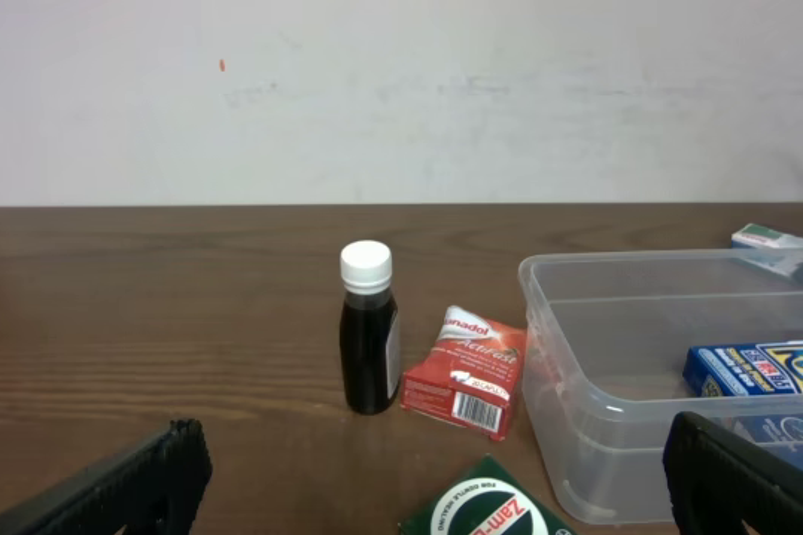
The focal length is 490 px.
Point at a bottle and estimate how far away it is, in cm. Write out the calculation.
Pixel: (370, 312)
Edges: (341, 328), (399, 325)
Size in pixels = √((399 − 341)² + (328 − 325)²) = 58 px
Physical size ≈ 3.6 cm
Depth = focal length × physical size / size in pixels = 490 × 3.6 / 58 = 30.4 cm
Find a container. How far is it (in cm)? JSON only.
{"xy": [624, 307], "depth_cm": 31.8}
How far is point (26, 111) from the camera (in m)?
0.547
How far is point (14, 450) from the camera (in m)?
0.296
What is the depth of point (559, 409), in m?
0.255
